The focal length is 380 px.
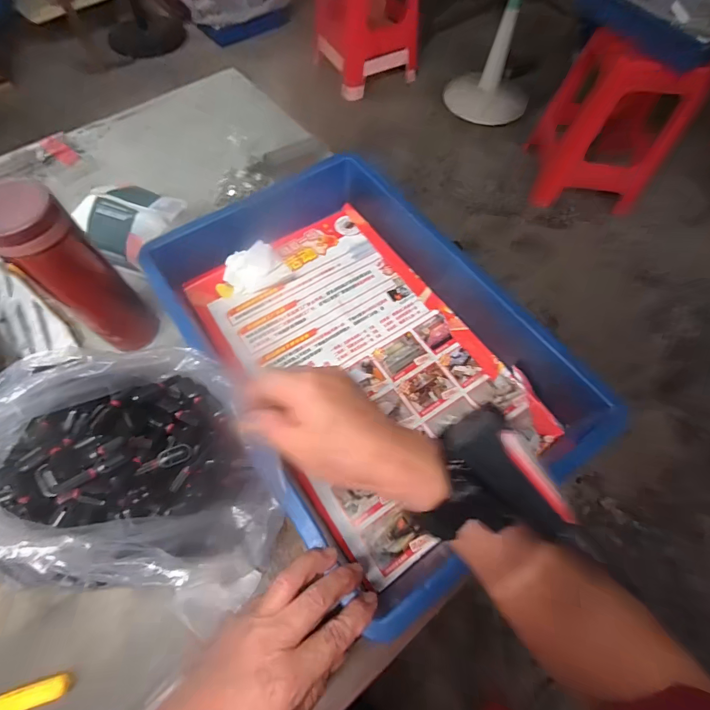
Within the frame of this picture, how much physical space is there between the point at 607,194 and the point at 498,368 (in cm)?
142.8

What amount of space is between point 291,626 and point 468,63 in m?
2.717

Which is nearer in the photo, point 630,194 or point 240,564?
point 240,564

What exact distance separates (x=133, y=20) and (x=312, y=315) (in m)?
2.112

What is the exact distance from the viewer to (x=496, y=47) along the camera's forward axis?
157.1 cm

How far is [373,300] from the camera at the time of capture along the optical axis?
46.9 centimetres

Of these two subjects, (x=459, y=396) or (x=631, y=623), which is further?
(x=459, y=396)

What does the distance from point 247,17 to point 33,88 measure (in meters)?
0.999

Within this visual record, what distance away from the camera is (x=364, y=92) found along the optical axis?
1711mm

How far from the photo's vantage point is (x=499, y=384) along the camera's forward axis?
0.421 m

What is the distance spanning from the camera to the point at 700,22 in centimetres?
101.3

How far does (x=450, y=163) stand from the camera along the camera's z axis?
1585mm

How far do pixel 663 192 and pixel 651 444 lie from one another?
101.8 cm

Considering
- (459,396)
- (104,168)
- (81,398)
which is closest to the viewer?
(81,398)

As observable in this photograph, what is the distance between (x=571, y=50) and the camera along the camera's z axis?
152.0 cm

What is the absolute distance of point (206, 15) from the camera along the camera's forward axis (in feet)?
5.746

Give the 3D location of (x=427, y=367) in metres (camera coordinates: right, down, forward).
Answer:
(0.082, 0.014, 0.427)

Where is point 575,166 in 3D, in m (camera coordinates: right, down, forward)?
(0.785, -0.671, 1.345)

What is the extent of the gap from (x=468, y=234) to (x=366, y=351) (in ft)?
3.668

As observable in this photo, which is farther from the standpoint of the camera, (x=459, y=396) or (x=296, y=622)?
(x=459, y=396)

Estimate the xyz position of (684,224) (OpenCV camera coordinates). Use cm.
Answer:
(125.2, -49.6, 143.5)

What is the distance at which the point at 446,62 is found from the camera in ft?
7.044

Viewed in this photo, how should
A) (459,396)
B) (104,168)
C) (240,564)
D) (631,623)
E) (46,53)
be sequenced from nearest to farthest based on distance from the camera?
1. (631,623)
2. (240,564)
3. (459,396)
4. (104,168)
5. (46,53)
